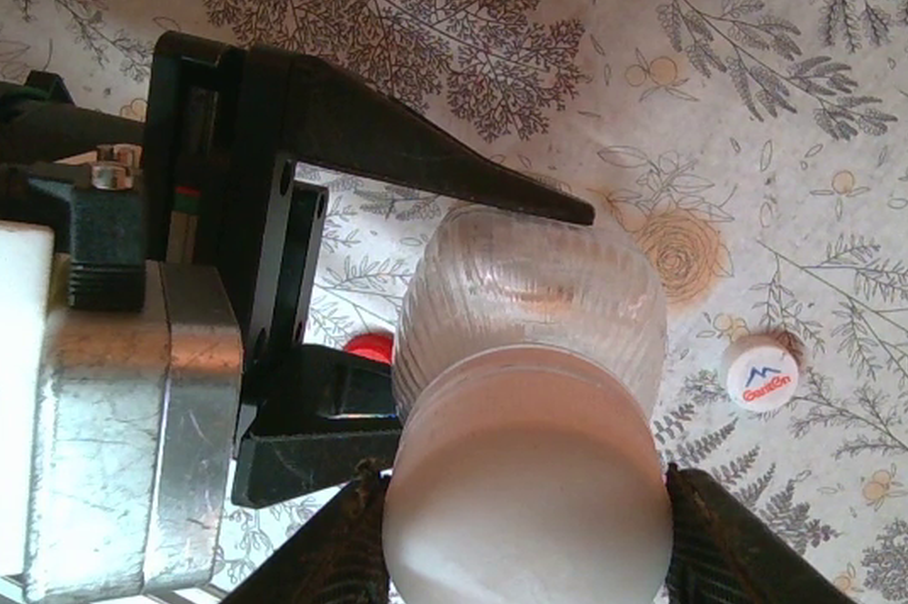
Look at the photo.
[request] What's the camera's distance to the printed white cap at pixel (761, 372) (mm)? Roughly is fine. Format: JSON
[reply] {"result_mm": 283}
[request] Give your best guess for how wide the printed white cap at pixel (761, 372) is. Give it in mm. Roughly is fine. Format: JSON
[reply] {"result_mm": 32}
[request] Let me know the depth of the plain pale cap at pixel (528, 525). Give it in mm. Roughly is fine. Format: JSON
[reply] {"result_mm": 85}
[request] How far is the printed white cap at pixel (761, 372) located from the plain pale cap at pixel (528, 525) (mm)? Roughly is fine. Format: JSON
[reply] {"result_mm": 224}
